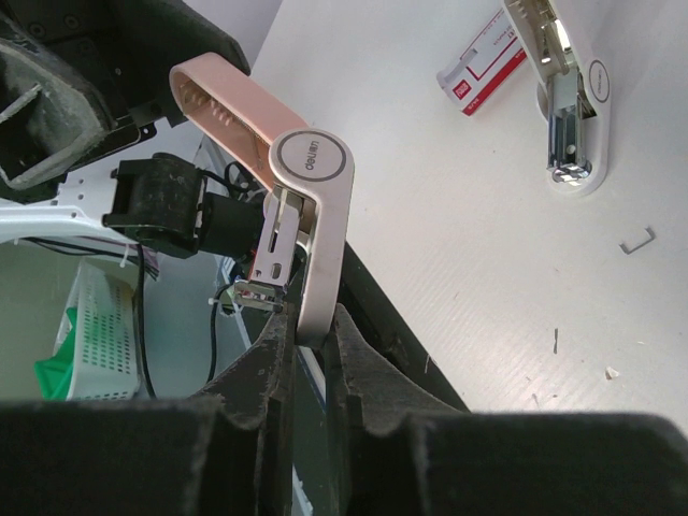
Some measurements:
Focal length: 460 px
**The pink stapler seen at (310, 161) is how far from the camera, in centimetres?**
13.6 centimetres

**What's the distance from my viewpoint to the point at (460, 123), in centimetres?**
31.5 centimetres

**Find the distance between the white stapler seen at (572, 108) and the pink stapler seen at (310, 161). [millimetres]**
164 millimetres

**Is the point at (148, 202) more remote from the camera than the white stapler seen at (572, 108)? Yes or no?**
yes

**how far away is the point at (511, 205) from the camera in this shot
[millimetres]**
272 millimetres

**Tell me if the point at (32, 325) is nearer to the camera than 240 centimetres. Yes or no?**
yes

